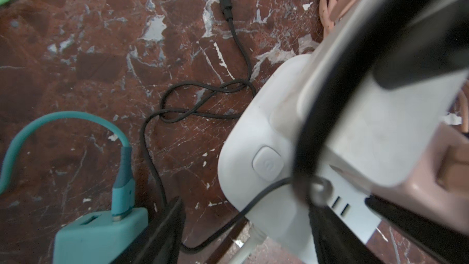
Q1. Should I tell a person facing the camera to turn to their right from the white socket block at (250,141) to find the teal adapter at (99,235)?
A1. yes

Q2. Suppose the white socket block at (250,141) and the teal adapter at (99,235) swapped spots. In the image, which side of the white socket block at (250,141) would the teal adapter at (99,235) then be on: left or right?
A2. right

